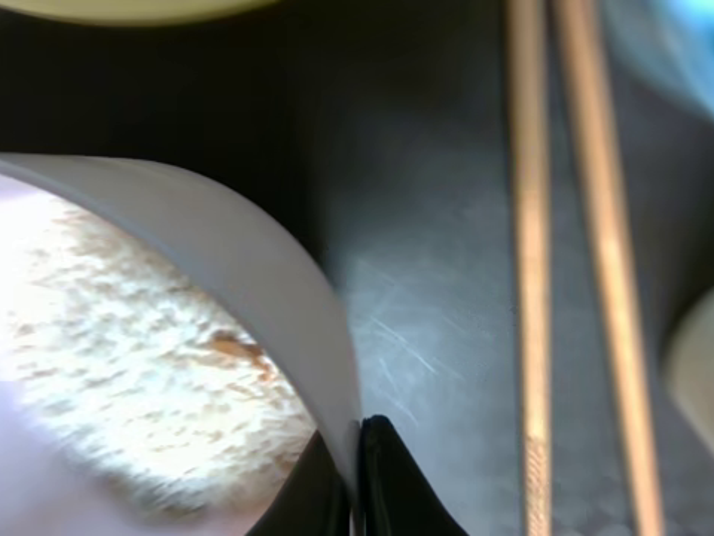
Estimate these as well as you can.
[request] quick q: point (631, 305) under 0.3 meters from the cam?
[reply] Yes
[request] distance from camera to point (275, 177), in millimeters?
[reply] It's roughly 125 millimeters from the lens.
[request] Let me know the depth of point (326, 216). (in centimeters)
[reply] Roughly 12.9 centimeters.
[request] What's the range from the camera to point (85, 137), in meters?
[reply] Around 0.119 meters.
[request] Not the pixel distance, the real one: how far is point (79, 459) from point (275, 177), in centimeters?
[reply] My estimate is 9.9 centimeters.
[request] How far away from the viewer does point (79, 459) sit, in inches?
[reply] 5.4 inches or so.
